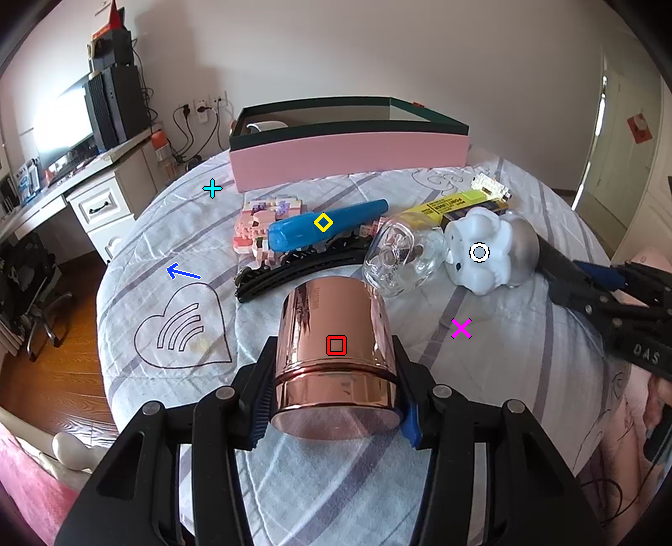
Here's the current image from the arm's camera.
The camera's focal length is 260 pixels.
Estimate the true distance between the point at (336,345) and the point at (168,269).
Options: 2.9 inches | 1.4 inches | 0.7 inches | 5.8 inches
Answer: 5.8 inches
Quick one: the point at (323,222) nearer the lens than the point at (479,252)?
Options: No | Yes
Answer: No
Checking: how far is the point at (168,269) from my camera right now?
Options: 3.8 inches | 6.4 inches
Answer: 6.4 inches
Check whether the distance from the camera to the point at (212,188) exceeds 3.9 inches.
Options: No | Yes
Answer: Yes
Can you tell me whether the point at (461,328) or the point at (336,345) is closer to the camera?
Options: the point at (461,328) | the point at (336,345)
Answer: the point at (336,345)
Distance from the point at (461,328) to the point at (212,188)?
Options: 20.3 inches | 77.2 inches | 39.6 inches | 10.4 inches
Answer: 10.4 inches
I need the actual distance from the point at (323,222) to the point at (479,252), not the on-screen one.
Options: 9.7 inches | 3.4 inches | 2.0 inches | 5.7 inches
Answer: 3.4 inches
